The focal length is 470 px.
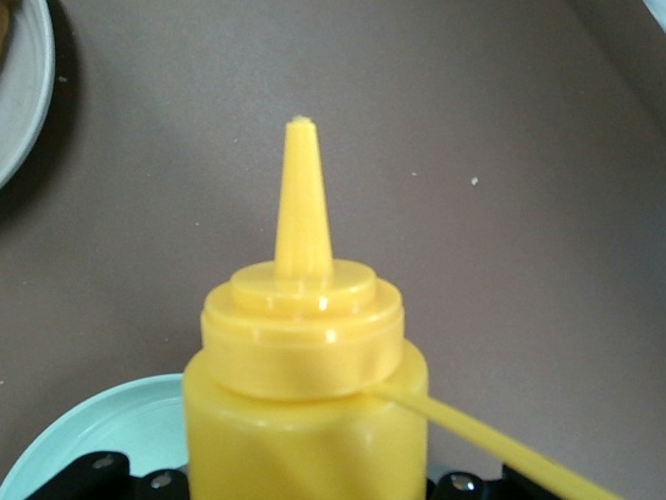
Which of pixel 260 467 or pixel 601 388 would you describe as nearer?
pixel 260 467

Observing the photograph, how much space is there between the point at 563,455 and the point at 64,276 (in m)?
0.302

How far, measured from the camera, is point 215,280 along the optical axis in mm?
265

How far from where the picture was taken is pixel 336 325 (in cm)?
8.3

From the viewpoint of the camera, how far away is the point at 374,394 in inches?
3.39

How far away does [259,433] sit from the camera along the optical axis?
0.265 ft

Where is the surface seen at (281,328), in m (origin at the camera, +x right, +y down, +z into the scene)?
(-0.009, 0.013, 0.081)

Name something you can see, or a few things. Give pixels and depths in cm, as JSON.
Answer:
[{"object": "yellow squeeze bottle", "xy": [301, 435], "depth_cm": 8.1}]

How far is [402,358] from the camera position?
0.339 ft

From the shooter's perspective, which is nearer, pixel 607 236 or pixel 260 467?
pixel 260 467

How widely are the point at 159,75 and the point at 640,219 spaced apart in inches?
11.47

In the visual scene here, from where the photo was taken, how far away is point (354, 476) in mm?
84

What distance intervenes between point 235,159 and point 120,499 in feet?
0.641

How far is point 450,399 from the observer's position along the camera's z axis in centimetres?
26.6

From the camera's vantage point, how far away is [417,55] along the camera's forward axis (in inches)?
10.76

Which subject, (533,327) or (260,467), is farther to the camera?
(533,327)

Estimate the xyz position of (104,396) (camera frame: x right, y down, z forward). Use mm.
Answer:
(-111, 71, 232)

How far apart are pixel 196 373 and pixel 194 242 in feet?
0.595
